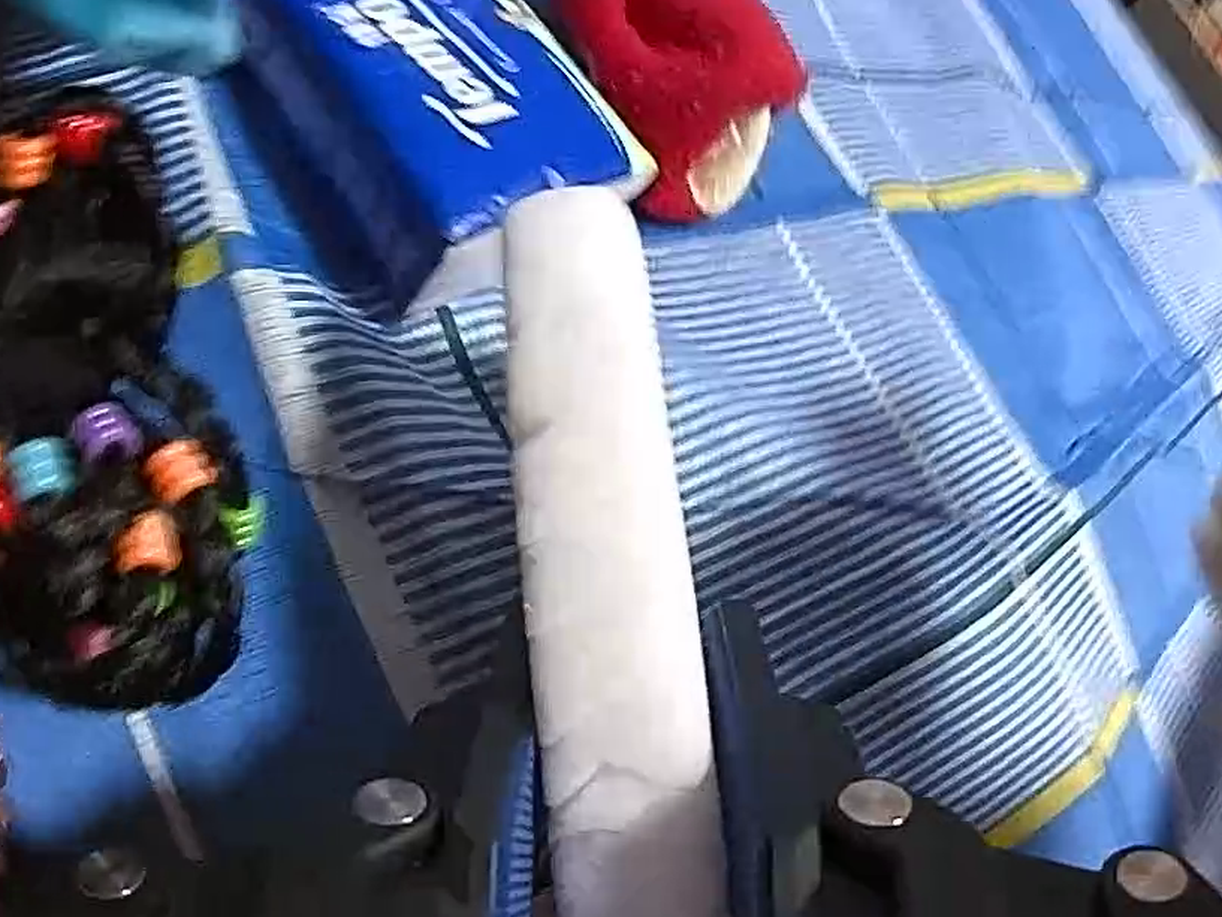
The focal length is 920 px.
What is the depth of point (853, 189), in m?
0.252
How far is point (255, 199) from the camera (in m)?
0.150
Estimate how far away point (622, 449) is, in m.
0.106
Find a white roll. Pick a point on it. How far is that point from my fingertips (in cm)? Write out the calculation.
Where the fingertips would meet: pixel (626, 622), depth ~ 13.1 cm
White roll: pixel (599, 536), depth ~ 10.1 cm
Forward = object depth - fingertip depth = 10.1 - 13.1 = -3.0 cm
Right of the fingertips ~ -0.3 cm
Down from the fingertips ~ -1.8 cm
Total distance = sqrt(forward**2 + right**2 + down**2) = sqrt((-3.0)**2 + (-0.3)**2 + (-1.8)**2) = 3.5 cm
